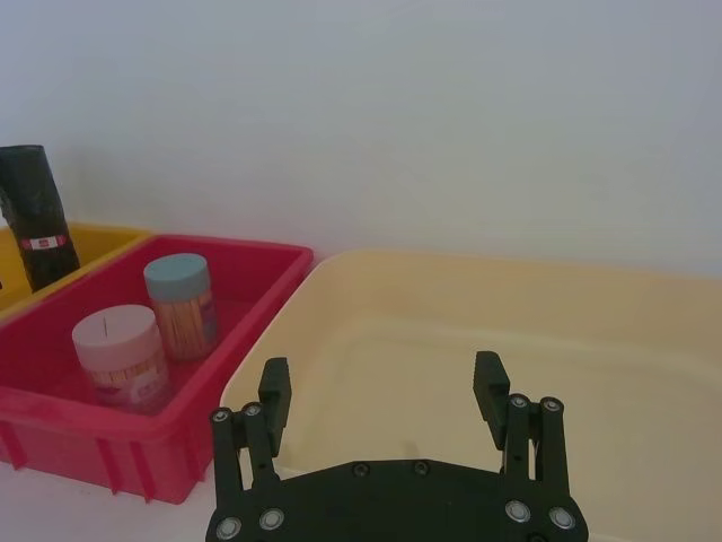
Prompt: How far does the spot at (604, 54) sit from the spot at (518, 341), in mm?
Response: Best guess: 227 mm.

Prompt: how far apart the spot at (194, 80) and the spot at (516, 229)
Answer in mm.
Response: Straight line: 313 mm.

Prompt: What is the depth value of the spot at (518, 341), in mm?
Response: Roughly 380 mm.

